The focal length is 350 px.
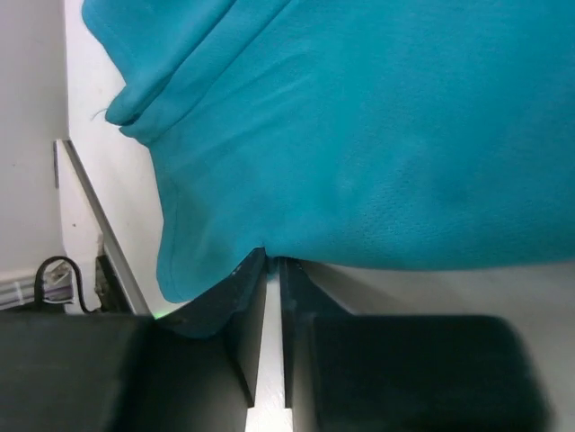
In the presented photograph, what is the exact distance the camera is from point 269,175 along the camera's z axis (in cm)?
14.8

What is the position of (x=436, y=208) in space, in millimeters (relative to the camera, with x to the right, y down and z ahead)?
(40, -4, 95)

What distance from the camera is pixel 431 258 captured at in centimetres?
9.8

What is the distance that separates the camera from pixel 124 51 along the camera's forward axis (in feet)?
0.741

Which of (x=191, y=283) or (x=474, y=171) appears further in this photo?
(x=191, y=283)

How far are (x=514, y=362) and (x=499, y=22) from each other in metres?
0.078

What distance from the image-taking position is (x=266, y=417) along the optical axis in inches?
7.15

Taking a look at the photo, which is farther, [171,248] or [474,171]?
[171,248]

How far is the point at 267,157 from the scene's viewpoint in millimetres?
148

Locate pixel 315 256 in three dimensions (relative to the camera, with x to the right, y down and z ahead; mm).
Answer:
(10, 13, 130)

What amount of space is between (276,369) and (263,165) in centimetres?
9.6

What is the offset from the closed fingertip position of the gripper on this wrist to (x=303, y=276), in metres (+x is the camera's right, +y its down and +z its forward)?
(0.011, 0.001, -0.038)

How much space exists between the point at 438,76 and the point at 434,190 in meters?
0.029

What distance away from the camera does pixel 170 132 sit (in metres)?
0.211

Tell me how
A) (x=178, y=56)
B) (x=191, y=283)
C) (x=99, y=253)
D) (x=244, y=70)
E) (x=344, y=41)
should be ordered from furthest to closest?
(x=99, y=253) → (x=191, y=283) → (x=178, y=56) → (x=244, y=70) → (x=344, y=41)

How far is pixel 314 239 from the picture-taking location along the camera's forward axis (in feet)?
0.421

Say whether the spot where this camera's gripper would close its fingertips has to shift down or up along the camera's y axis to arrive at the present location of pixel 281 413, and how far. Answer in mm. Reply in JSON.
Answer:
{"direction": "down", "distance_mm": 76}

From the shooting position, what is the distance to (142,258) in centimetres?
30.5

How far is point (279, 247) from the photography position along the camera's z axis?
14.3cm

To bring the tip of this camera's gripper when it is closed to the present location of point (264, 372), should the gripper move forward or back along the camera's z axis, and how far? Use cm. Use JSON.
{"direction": "forward", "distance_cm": 2.6}

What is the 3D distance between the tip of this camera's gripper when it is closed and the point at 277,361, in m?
0.052

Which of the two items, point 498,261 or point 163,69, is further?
point 163,69

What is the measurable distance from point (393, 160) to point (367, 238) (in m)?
0.025

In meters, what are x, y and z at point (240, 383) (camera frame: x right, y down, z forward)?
(-0.010, 0.035, 0.077)

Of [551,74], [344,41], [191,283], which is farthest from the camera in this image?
[191,283]

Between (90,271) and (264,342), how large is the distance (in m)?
0.389
